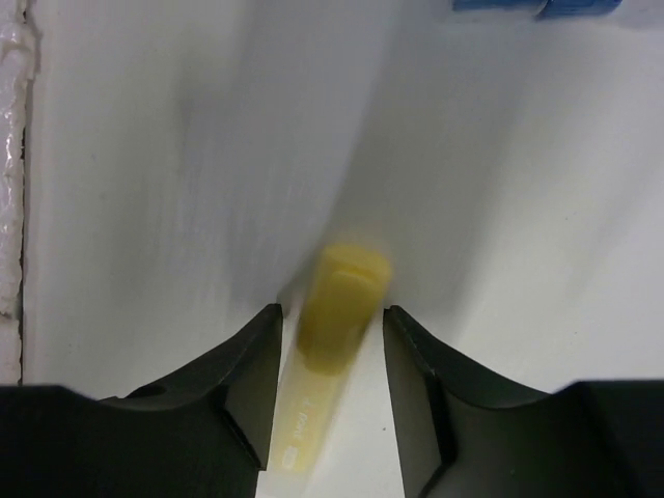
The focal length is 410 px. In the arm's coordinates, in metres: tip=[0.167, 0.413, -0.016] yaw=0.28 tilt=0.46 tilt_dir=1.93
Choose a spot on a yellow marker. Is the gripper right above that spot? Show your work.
Yellow marker: at (338, 302)
Where the gripper would land: (331, 313)
Gap right in the picture ~ 0.003 m
Gap up in the picture ~ 0.007 m
Picture right, in the arm's axes = (cos(yaw), sin(yaw)) = (cos(0.28), sin(0.28)) = (0.961, 0.276)
Picture up, in the arm's axes = (-sin(yaw), cos(yaw)) = (-0.276, 0.961)
Move = gap right * picture right + gap up * picture up = 0.003 * (0.961, 0.276) + 0.007 * (-0.276, 0.961) = (0.001, 0.008) m
Target = tip + move = (0.167, 0.413) + (0.001, 0.008) = (0.168, 0.421) m
Distance to move = sqrt(0.001**2 + 0.008**2) = 0.008 m
Lined up (within 0.02 m)? 0.008 < 0.02, so yes
